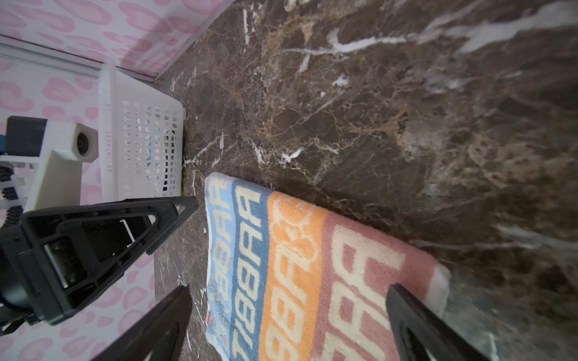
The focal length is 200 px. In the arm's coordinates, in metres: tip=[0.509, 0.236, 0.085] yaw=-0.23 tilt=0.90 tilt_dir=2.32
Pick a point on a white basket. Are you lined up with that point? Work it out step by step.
White basket: pixel (141, 115)
Spot straight below the gripper: (346, 262)
Offset right in the picture ≈ -0.301 m
Offset up in the picture ≈ 0.139 m
Picture right, in the arm's axes = (cos(yaw), sin(yaw)) = (cos(-0.23), sin(-0.23)) = (0.974, -0.228)
Picture up, in the arm's axes = (-sin(yaw), cos(yaw)) = (0.228, 0.974)
Move = offset right × picture right + offset up × picture up = -0.301 × (0.974, -0.228) + 0.139 × (0.228, 0.974) = (-0.261, 0.204) m
New position = tip + move = (0.509, 0.236) + (-0.261, 0.204) = (0.248, 0.440) m
Distance to move = √((-0.261)² + 0.204²) = 0.331 m
Lined up (within 0.02 m)? 0.331 ≥ 0.02, so no
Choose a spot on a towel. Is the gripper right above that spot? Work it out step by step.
Towel: pixel (303, 269)
Spot straight below the gripper: (346, 262)
Offset right in the picture ≈ -0.040 m
Offset up in the picture ≈ -0.019 m
Picture right, in the arm's axes = (cos(yaw), sin(yaw)) = (cos(-0.23), sin(-0.23)) = (0.974, -0.228)
Picture up, in the arm's axes = (-sin(yaw), cos(yaw)) = (0.228, 0.974)
Move = offset right × picture right + offset up × picture up = -0.040 × (0.974, -0.228) + (-0.019) × (0.228, 0.974) = (-0.043, -0.009) m
New position = tip + move = (0.509, 0.236) + (-0.043, -0.009) = (0.466, 0.227) m
Distance to move = √((-0.043)² + (-0.009)²) = 0.044 m
Lined up (within 0.02 m)? 0.044 ≥ 0.02, so no
